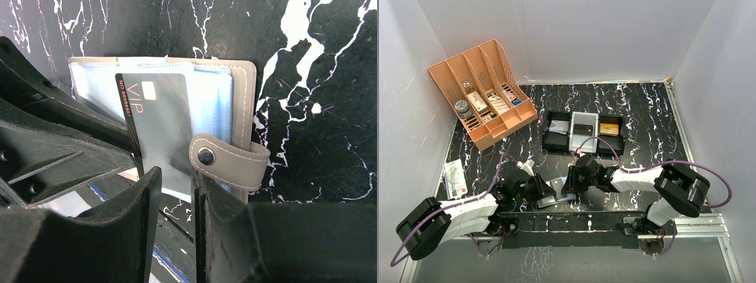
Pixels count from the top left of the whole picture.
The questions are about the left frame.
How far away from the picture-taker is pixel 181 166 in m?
0.155

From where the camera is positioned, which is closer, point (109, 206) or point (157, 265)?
point (109, 206)

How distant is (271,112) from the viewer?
11.2cm

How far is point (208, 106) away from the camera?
123 millimetres

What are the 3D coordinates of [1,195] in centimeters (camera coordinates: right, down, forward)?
(-12.5, 3.4, 15.3)

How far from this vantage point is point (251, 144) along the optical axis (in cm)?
12.3

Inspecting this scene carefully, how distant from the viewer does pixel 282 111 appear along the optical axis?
4.26 inches

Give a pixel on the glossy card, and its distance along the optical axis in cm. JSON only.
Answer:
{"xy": [159, 118], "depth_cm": 14.6}

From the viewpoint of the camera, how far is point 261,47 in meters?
0.103

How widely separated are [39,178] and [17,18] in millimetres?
222

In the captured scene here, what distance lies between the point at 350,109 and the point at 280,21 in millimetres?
45

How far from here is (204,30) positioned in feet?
0.389

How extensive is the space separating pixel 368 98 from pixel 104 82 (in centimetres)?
15.0

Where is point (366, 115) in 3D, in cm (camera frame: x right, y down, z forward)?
(6.8, -1.1, 8.7)

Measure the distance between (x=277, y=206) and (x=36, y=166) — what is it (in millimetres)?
164

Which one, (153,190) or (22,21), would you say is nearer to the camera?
(153,190)

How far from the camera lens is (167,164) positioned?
0.162 m

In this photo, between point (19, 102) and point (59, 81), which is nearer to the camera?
point (19, 102)
